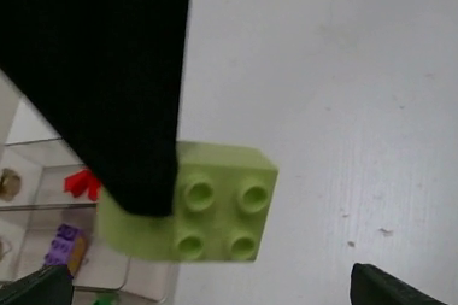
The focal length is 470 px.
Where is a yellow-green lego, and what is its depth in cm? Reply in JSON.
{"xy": [225, 181], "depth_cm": 12.9}
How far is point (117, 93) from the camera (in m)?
0.11
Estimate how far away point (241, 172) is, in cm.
12.9
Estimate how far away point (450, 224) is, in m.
0.34
